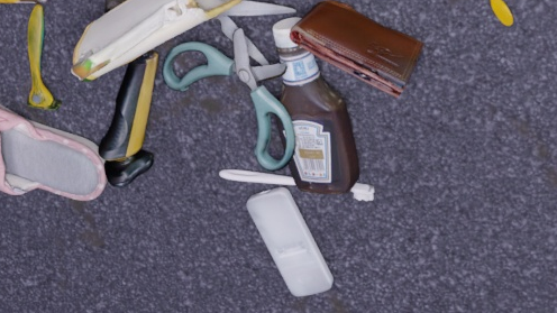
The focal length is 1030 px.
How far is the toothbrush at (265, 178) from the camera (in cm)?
116.3
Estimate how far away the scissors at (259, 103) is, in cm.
112.4
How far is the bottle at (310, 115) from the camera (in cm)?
109.9
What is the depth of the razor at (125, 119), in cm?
119.4
